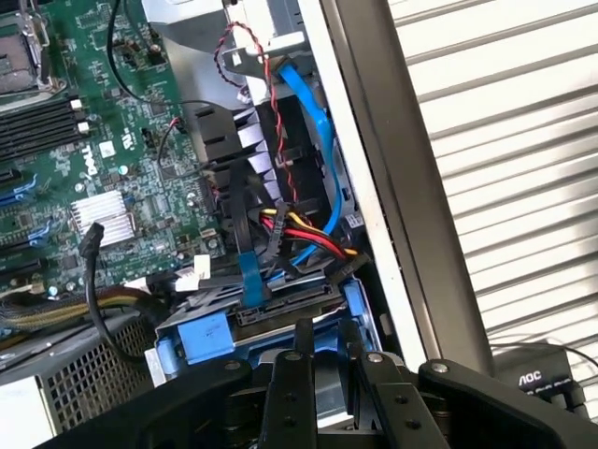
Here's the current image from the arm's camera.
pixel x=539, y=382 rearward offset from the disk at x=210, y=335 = 15 centimetres
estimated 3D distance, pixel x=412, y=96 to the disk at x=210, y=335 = 17 centimetres
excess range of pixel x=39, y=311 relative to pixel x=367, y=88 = 6 centimetres
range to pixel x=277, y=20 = 26 centimetres
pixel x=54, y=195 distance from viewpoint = 33 centimetres
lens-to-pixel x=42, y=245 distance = 32 centimetres
